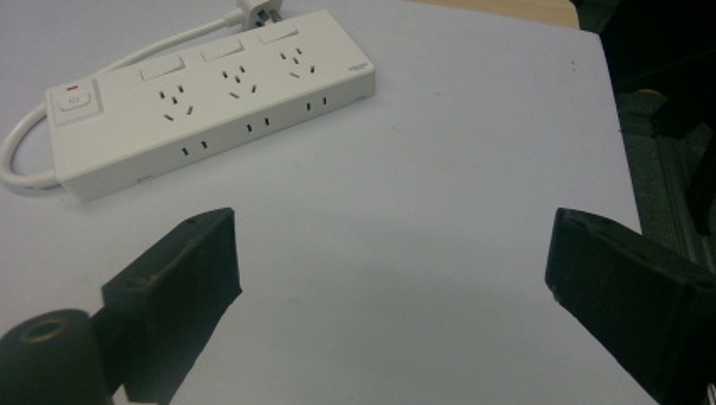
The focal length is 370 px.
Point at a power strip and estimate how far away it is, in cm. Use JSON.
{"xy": [146, 118], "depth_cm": 23.5}
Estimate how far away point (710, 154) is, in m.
0.922
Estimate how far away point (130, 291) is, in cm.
6.2
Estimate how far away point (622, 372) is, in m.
0.184
